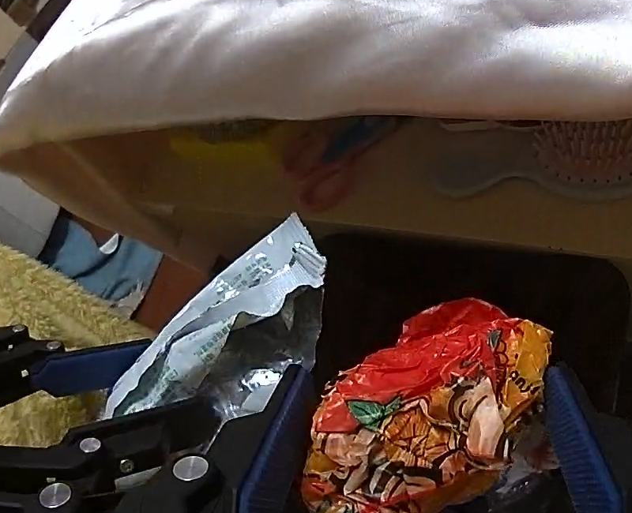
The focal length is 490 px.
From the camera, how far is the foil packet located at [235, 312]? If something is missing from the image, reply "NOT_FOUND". The foil packet located at [235, 312] lies at roughly 165 mm from the camera.
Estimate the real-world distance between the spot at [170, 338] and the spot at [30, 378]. The real-world distance between the spot at [170, 338] and the spot at [30, 378] is approximately 67 mm.
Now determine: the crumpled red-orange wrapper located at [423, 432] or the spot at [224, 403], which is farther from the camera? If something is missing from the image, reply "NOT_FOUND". Of the crumpled red-orange wrapper located at [423, 432] and the spot at [224, 403], the more distant from the viewpoint is the spot at [224, 403].
